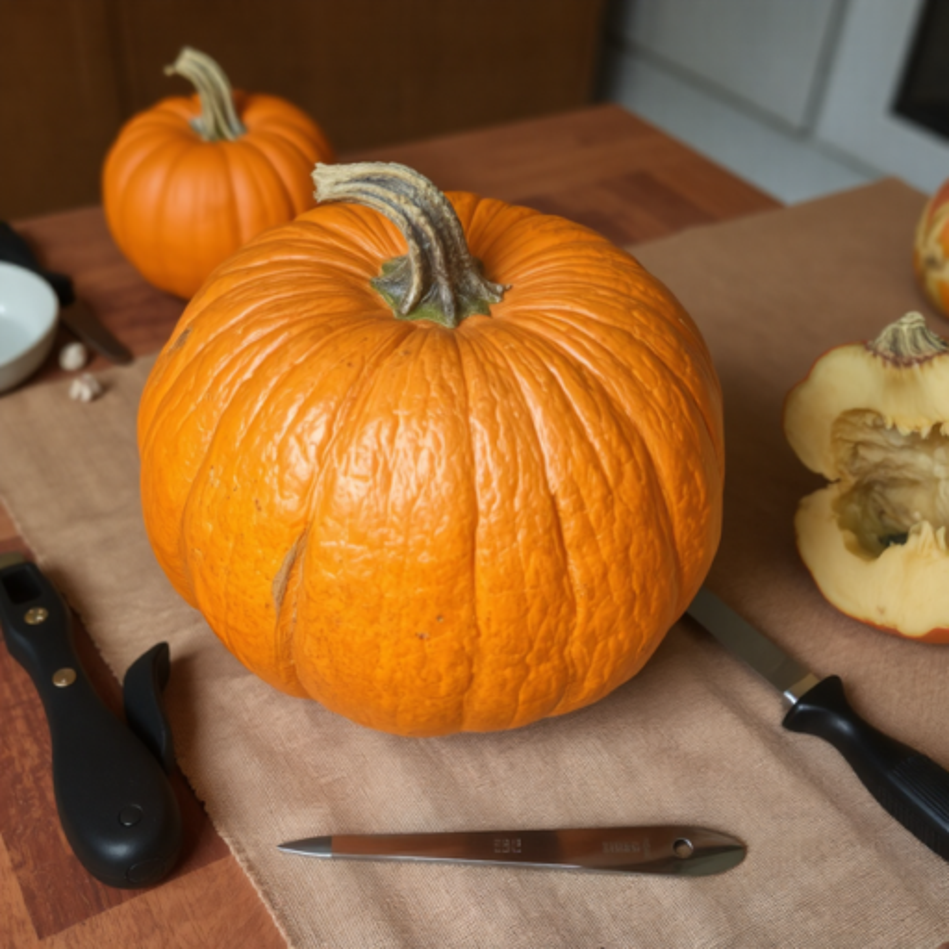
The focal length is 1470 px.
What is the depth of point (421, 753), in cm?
66.2
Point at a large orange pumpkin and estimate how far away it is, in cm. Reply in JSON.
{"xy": [434, 460], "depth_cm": 56.4}
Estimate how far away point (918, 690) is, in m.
0.70
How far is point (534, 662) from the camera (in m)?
0.59
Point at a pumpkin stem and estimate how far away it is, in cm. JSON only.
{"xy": [427, 241], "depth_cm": 59.3}
